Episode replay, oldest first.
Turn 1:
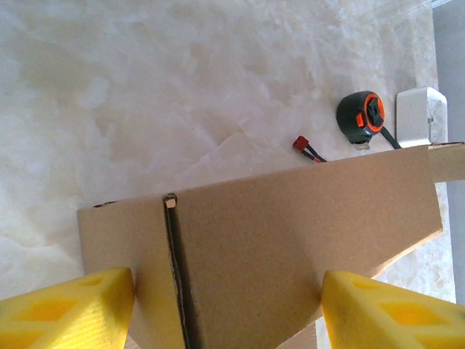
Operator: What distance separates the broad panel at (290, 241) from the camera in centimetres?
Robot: Roughly 9.1 centimeters.
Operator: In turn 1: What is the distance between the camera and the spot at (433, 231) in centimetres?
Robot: Roughly 14.6 centimeters.
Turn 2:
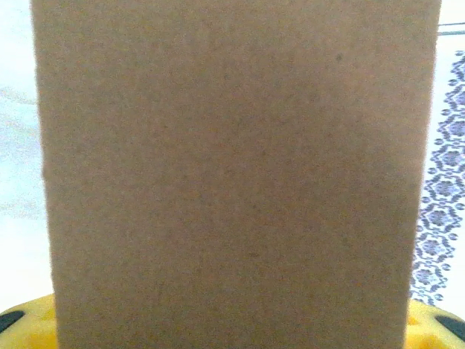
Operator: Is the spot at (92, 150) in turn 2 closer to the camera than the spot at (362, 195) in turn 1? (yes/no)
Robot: Yes.
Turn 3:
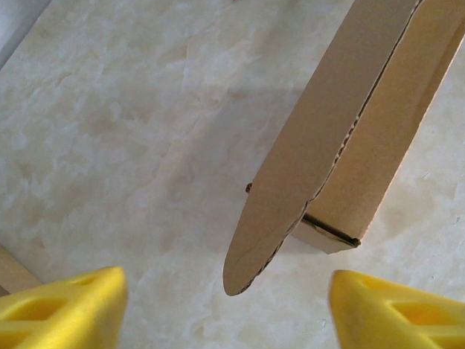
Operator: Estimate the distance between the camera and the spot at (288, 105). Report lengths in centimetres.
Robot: Roughly 30.0 centimeters.
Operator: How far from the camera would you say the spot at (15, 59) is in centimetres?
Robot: Roughly 41.5 centimeters.
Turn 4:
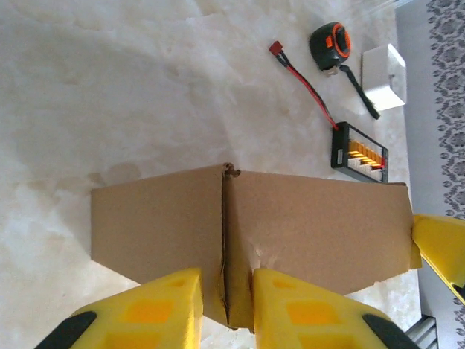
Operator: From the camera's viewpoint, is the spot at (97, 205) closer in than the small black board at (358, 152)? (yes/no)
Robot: Yes.
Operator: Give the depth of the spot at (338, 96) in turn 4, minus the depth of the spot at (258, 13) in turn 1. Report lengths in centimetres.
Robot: 15.1 centimeters.
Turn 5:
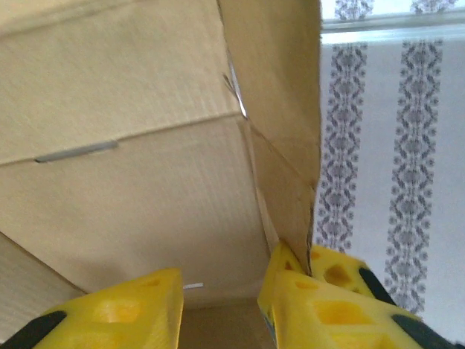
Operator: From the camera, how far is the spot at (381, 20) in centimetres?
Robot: Roughly 59.0 centimeters.
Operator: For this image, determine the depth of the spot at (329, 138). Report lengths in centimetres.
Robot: Roughly 62.7 centimeters.
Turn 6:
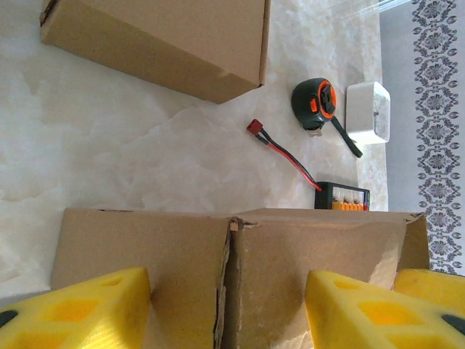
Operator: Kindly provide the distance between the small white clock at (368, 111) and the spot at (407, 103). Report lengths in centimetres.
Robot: Roughly 25.7 centimeters.
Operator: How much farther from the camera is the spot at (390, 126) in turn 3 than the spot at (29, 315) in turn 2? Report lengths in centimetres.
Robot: 6.2 centimeters.
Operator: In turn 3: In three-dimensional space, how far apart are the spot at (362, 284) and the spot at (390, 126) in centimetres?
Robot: Roughly 7.6 centimeters.
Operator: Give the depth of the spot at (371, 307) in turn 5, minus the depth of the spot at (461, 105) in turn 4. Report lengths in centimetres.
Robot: -53.4 centimeters.
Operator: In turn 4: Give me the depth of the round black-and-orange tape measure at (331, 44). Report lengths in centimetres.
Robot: Roughly 37.5 centimeters.
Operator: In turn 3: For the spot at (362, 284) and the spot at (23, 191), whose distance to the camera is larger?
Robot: The spot at (23, 191).
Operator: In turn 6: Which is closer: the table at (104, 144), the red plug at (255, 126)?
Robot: The table.
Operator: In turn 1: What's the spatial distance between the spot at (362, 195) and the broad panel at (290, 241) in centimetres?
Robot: Roughly 4.4 centimeters.
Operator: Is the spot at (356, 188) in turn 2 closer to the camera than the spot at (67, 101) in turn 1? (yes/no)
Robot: Yes.
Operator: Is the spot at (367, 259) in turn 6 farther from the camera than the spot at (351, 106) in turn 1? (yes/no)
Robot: No.
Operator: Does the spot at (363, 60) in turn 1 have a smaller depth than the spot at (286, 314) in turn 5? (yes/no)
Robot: No.
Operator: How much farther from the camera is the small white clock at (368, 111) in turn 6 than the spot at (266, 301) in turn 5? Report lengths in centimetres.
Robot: 30.2 centimeters.
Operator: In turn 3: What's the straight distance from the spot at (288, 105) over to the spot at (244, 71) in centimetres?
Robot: Roughly 6.6 centimeters.
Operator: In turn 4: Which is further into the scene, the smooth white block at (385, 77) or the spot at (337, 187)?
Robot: The smooth white block at (385, 77).
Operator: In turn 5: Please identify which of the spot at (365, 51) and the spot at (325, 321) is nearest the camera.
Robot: The spot at (325, 321).
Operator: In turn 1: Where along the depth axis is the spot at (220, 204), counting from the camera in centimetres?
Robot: Roughly 7.8 centimeters.
